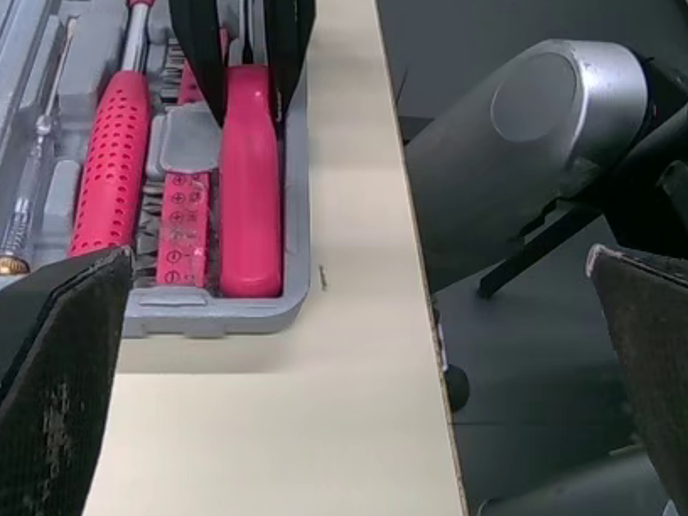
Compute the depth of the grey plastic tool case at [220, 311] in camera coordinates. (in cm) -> The depth is 21 cm.
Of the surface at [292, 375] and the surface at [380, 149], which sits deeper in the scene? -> The surface at [380, 149], by depth.
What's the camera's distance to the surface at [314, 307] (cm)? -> It's roughly 23 cm from the lens.
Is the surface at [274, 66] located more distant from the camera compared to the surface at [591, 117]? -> no
